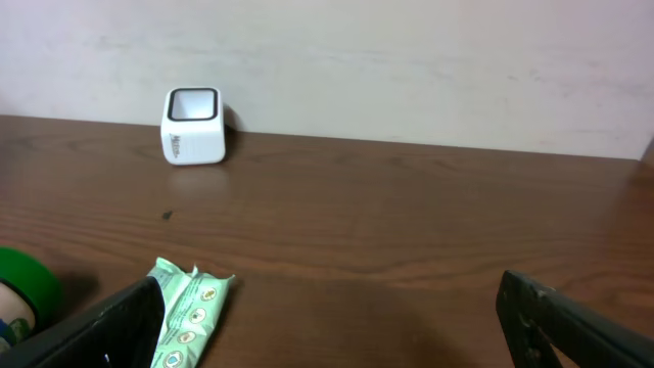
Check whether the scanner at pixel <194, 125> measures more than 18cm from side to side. no
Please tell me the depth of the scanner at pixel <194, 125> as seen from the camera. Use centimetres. roughly 47.8cm
